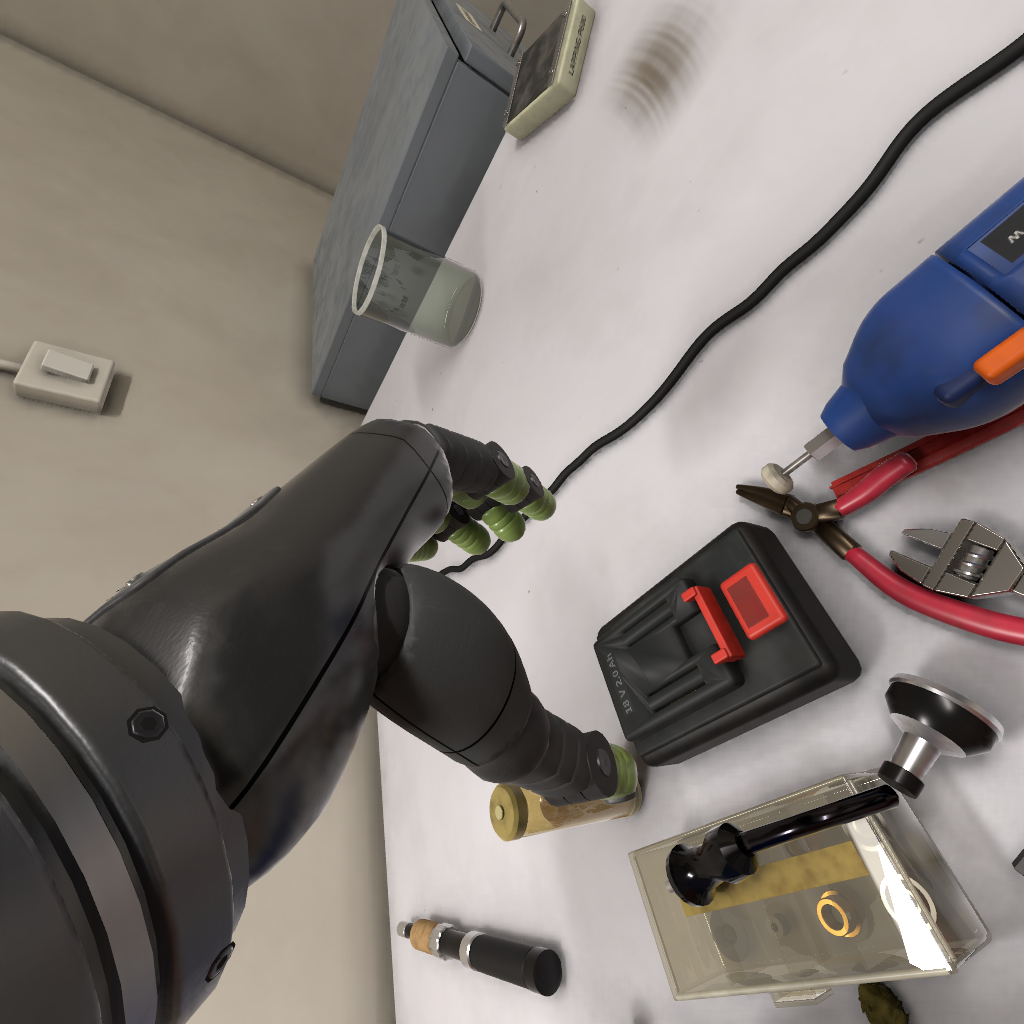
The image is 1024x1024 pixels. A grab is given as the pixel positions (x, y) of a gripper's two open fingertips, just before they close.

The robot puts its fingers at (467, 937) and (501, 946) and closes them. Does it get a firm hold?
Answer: No

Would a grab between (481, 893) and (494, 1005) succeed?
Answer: Yes

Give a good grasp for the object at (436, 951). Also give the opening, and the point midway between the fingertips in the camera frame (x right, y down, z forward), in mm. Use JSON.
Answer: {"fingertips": [[478, 908], [483, 984]], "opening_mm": 41, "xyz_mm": [-21, 292, 352]}

